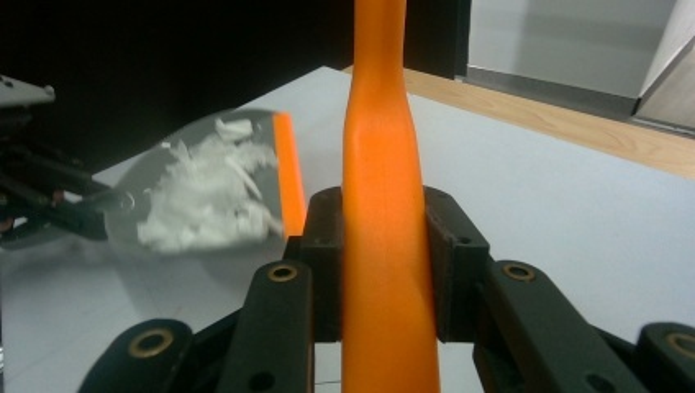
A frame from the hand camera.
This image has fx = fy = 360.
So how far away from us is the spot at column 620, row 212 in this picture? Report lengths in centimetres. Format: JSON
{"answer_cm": 28.6}

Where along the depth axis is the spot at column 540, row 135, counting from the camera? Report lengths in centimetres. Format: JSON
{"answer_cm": 38.1}

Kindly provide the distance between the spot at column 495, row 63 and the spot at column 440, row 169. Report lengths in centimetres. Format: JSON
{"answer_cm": 161.8}

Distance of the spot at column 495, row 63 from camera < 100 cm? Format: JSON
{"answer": false}

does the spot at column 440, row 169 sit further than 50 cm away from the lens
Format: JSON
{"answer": false}

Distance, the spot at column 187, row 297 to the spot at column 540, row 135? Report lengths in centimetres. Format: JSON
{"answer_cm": 37.9}

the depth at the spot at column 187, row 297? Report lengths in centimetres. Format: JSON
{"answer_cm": 28.7}

